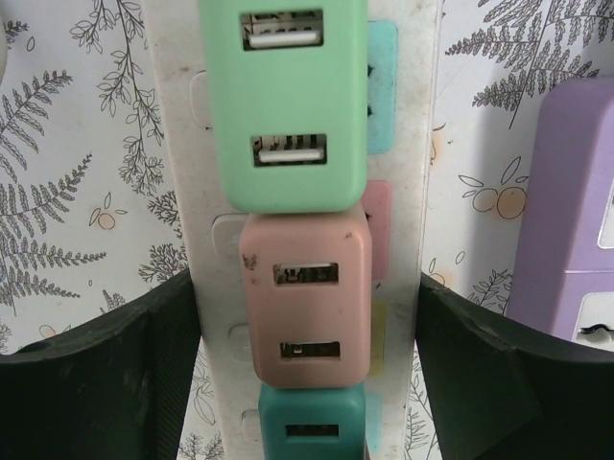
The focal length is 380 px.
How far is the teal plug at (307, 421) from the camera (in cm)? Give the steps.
Actual size ~ 2.6 cm
Opposite edges: (260, 421), (365, 421)
Size in pixels = 365 - 260 = 105 px
Distance = focal length * actual size / size in pixels = 380 * 2.6 / 105 = 9.4 cm
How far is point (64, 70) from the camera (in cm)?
13.4
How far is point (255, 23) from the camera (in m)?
0.069
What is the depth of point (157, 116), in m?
0.138
